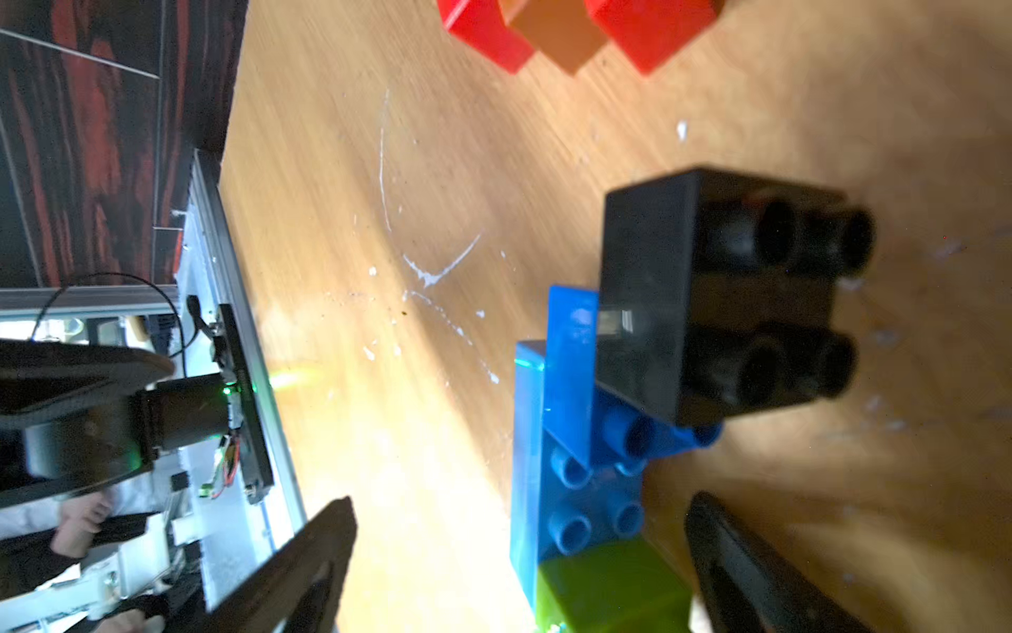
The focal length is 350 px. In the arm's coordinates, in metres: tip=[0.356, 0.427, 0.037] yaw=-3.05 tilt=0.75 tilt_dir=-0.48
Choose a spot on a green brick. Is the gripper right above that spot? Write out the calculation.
Green brick: pixel (641, 585)
Going straight down, the gripper lands at: (568, 469)
Error right in the picture ≈ 0.031 m
Error up in the picture ≈ -0.008 m
Picture right, in the arm's axes = (cos(yaw), sin(yaw)) = (cos(-3.05), sin(-3.05)) = (-0.996, -0.091)
Picture up, in the arm's axes = (-sin(yaw), cos(yaw)) = (0.091, -0.996)
Move = error right × picture right + error up × picture up = 0.031 × (-0.996, -0.091) + (-0.008) × (0.091, -0.996) = (-0.032, 0.005) m
Target = tip + move = (0.356, 0.427) + (-0.032, 0.005) = (0.324, 0.432) m
Distance to move = √((-0.032)² + 0.005²) = 0.032 m
Lined up (within 0.02 m)? 0.032 ≥ 0.02, so no
